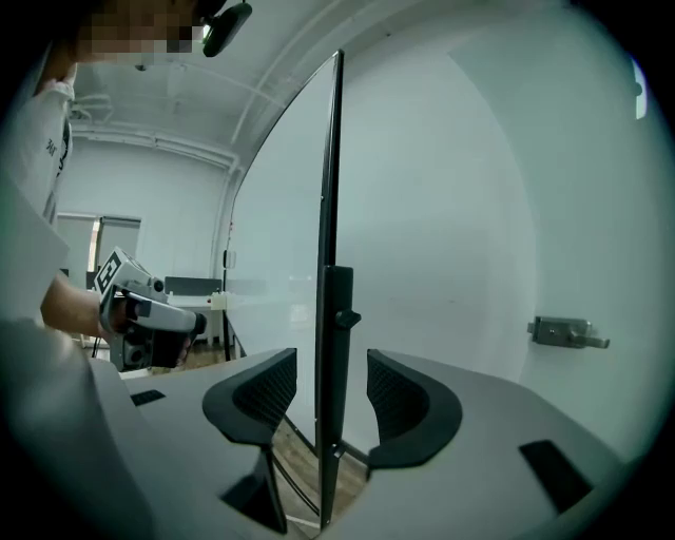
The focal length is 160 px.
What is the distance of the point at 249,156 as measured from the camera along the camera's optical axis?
239.8 cm

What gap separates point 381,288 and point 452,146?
0.75 meters

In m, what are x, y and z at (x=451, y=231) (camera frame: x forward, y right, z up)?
(0.532, 0.448, 0.150)

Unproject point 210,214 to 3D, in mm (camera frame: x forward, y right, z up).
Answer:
(2082, -2036, 889)

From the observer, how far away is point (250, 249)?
1.608ft

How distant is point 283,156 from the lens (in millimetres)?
345

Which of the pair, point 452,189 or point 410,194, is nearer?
point 452,189

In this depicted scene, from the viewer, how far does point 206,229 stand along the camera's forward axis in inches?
80.64

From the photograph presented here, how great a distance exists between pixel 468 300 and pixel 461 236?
23.8 centimetres

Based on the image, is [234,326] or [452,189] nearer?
[452,189]

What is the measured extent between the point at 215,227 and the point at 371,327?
8.853ft

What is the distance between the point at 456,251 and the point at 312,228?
1.874 feet

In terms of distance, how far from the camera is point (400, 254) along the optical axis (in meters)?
0.67

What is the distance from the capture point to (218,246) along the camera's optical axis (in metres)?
2.19

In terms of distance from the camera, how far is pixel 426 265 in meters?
0.59

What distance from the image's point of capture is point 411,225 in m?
0.64

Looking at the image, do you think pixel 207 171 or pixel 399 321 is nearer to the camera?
pixel 399 321
